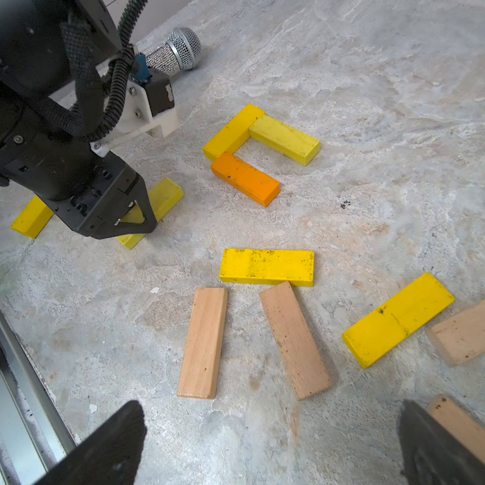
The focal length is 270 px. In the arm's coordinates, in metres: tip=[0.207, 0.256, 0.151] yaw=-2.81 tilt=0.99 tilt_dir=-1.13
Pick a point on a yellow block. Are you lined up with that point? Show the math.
Yellow block: at (267, 267)
Where the gripper would land if lowered straight down: (296, 419)
Error right in the image ≈ -0.020 m
Error up in the image ≈ 0.119 m
Image right, in the arm's axes = (cos(yaw), sin(yaw)) = (cos(-2.81), sin(-2.81)) = (-0.946, -0.326)
Image up, in the arm's axes = (-sin(yaw), cos(yaw)) = (0.326, -0.946)
Move = error right · image right + error up · image up = -0.020 · (-0.946, -0.326) + 0.119 · (0.326, -0.946) = (0.058, -0.106) m
Goal = tip + move = (0.207, 0.256) + (0.058, -0.106) = (0.265, 0.150) m
Length of the move = √(0.058² + (-0.106)²) = 0.121 m
Lined up (within 0.02 m)? 0.121 ≥ 0.02, so no
